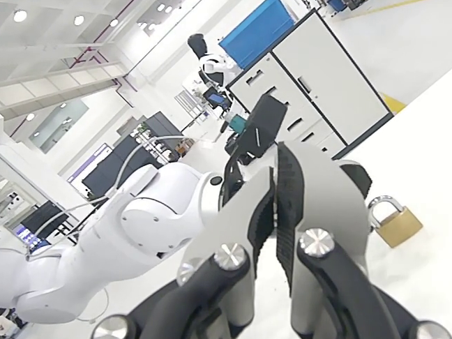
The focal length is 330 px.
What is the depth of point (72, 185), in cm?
615.8
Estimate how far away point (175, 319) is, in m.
0.079
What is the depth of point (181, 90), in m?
6.775
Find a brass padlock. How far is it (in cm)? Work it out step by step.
Position in the image: (400, 225)
Edge pixels: (378, 233), (404, 206)
Span in the image = sqrt((404 - 378)^2 + (233 - 206)^2) = 37 px
Physical span: about 4.3 cm
Distance from the camera = focal length * physical span / span in the image = 330 * 4.3 / 37 = 38.4 cm
